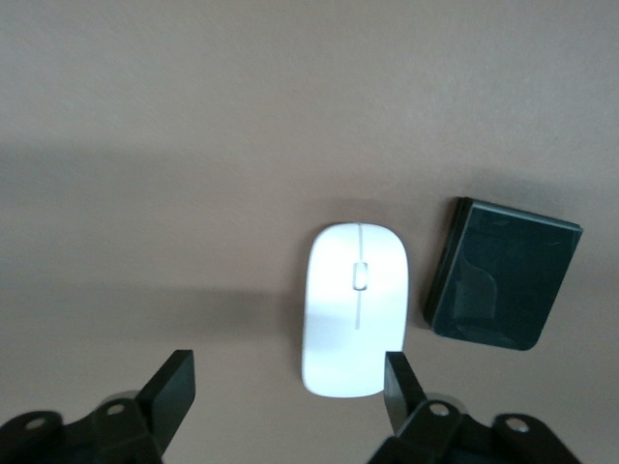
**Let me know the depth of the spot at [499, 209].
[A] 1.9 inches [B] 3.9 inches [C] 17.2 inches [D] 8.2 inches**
[D] 8.2 inches

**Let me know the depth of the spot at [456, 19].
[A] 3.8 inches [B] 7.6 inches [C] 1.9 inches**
[B] 7.6 inches

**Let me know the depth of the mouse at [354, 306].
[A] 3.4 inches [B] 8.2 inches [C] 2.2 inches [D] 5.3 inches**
[B] 8.2 inches

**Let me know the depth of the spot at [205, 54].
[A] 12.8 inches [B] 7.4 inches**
[B] 7.4 inches

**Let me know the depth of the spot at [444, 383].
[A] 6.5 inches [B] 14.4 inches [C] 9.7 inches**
[C] 9.7 inches

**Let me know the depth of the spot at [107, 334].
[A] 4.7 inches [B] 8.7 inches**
[B] 8.7 inches

